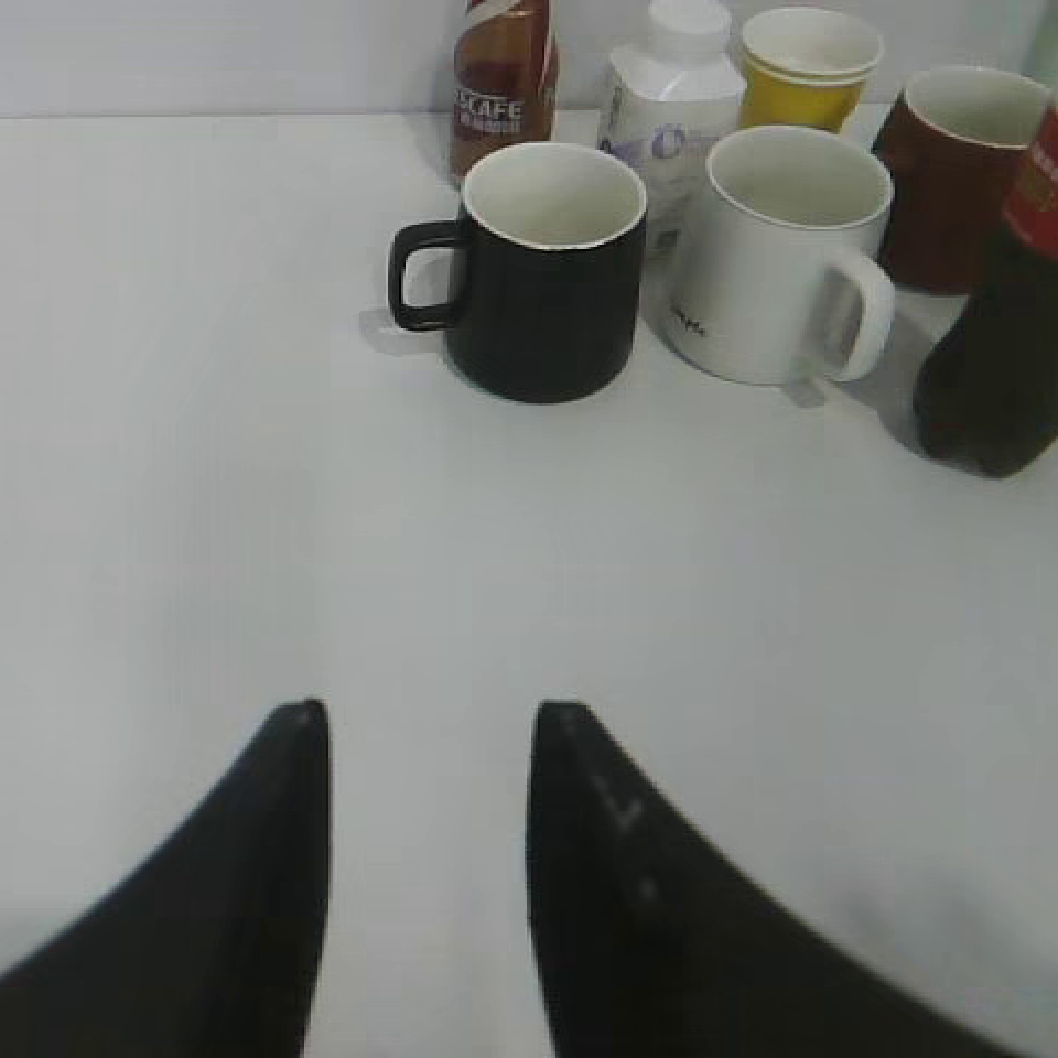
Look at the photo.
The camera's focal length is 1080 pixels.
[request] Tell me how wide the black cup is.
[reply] 108mm
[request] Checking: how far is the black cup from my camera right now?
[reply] 437mm
